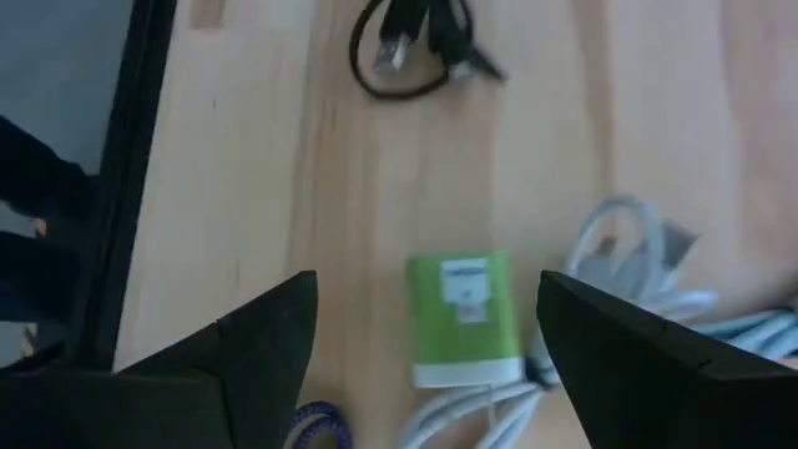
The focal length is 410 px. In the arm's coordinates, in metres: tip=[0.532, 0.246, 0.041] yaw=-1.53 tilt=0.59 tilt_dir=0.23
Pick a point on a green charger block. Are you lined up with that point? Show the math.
Green charger block: at (465, 317)
Going straight down, the gripper lands at: (436, 295)
Offset right in the image ≈ 0.008 m
Offset up in the image ≈ -0.005 m
Image right, in the arm's axes = (cos(yaw), sin(yaw)) = (cos(-1.53), sin(-1.53)) = (0.041, -0.999)
Image up, in the arm's axes = (-sin(yaw), cos(yaw)) = (0.999, 0.041)
Move = offset right · image right + offset up · image up = 0.008 · (0.041, -0.999) + (-0.005) · (0.999, 0.041) = (-0.005, -0.008) m
New position = tip + move = (0.532, 0.246) + (-0.005, -0.008) = (0.527, 0.238) m
Distance to move = √((-0.005)² + (-0.008)²) = 0.009 m
Lined up (within 0.02 m)? 0.009 < 0.02, so yes
